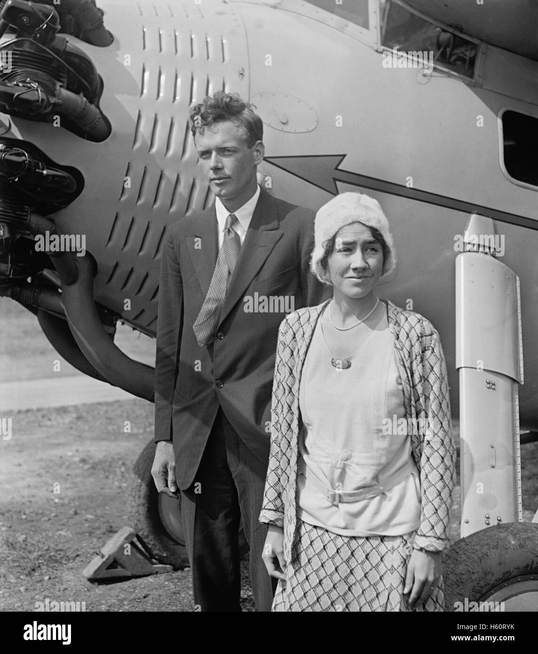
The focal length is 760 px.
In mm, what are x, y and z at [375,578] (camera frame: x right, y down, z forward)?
(272, 642, 1938)

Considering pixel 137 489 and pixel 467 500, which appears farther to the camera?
pixel 137 489

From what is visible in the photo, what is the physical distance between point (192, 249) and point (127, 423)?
1.50 metres

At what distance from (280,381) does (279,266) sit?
0.60 m

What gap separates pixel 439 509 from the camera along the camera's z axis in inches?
74.7

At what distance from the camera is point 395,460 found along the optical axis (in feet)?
6.55

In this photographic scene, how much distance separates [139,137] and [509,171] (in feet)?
5.14

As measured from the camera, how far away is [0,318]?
884 cm

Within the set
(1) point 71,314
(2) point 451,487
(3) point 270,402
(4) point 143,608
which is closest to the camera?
(2) point 451,487

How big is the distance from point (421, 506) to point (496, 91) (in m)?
2.04

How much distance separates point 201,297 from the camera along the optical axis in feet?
8.55

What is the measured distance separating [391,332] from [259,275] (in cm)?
70

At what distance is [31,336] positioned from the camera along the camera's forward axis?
963 centimetres

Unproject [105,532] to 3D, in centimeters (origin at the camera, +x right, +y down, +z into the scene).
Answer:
(-114, 143, 529)

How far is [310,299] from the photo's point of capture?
256 cm

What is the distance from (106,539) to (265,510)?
3.20 metres

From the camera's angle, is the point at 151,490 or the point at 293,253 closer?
the point at 293,253

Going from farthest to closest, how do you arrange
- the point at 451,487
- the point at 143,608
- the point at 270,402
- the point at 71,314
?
the point at 143,608, the point at 71,314, the point at 270,402, the point at 451,487

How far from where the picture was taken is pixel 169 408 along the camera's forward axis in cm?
265

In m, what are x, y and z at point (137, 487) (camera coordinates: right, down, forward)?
(-0.79, 0.96, 4.57)

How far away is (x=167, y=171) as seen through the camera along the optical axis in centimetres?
289

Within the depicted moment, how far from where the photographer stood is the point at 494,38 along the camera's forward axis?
321 cm
